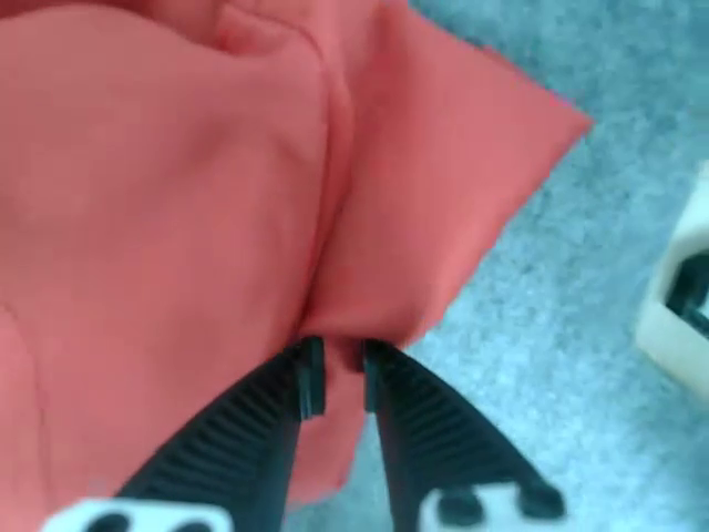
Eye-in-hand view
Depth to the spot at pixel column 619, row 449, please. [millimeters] 145mm
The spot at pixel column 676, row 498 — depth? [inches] 6.3in
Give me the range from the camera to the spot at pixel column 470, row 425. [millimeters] 96mm
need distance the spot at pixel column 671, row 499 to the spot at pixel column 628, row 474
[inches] 0.9in
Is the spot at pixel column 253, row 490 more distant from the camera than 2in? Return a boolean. true
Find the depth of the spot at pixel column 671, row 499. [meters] 0.160m
